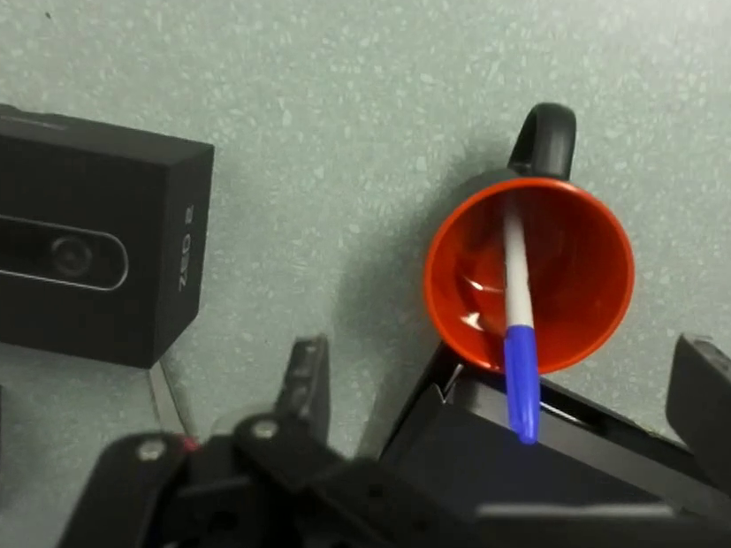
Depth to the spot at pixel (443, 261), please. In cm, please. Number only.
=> 32.3
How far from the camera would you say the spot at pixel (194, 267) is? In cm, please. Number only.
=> 35.6
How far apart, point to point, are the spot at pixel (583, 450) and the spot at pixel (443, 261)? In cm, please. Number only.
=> 11.7
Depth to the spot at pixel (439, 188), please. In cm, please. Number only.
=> 35.3
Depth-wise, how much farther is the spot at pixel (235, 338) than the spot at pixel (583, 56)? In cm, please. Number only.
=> 6.0
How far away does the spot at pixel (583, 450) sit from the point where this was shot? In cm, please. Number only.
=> 32.1
